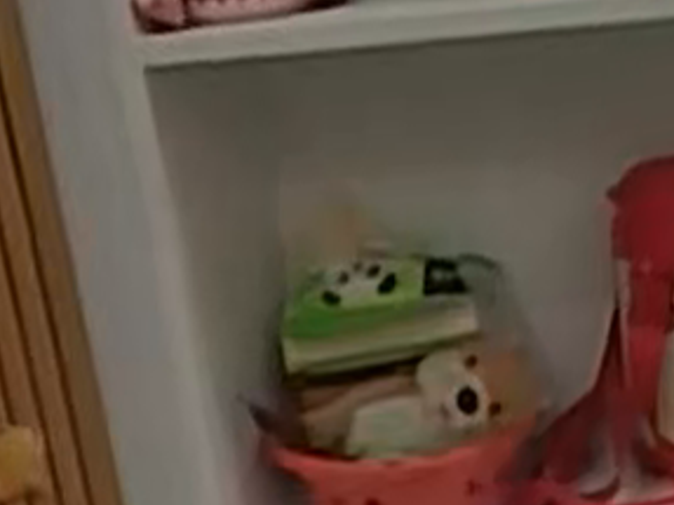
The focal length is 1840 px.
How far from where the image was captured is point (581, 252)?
1303 mm

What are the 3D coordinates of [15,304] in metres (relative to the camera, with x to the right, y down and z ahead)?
(-0.420, 0.069, 2.483)

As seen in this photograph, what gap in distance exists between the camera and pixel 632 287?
1.29m

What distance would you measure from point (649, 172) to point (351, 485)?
0.29 meters

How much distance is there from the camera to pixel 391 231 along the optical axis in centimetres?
131.8

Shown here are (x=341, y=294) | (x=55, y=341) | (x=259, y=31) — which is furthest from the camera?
(x=55, y=341)

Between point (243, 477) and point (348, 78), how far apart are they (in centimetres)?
30.5

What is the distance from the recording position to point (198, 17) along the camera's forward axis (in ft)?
3.72

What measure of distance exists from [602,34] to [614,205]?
0.20 meters

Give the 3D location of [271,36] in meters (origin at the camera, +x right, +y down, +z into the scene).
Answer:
(-0.039, -0.130, 1.128)

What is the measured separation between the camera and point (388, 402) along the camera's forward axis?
123.7cm

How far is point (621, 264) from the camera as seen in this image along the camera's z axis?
129.4 centimetres

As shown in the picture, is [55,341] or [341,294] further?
[55,341]

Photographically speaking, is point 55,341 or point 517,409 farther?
point 55,341

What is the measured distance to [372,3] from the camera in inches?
43.50

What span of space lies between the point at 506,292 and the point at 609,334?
0.287 ft

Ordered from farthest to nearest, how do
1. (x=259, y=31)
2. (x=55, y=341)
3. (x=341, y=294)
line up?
(x=55, y=341) → (x=341, y=294) → (x=259, y=31)

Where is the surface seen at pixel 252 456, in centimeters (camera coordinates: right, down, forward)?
(-5.8, 14.0, 127.0)

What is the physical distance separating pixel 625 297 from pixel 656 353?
0.06 meters

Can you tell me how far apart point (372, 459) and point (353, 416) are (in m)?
0.05

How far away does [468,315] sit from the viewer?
127.2cm

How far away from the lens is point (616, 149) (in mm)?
1216
